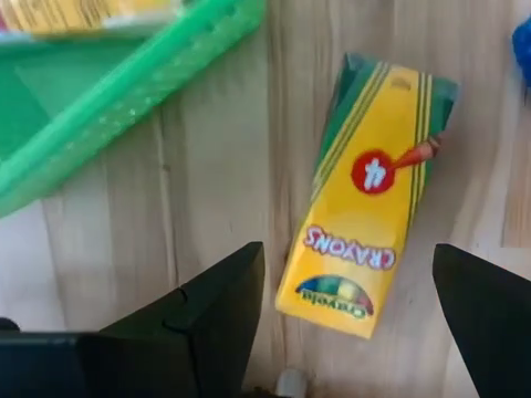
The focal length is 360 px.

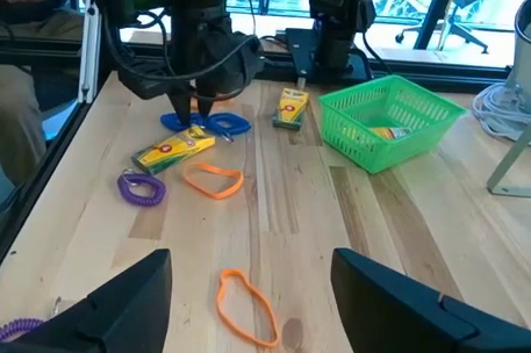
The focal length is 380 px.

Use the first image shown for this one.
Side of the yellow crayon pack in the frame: right.
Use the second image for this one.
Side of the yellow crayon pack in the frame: left.
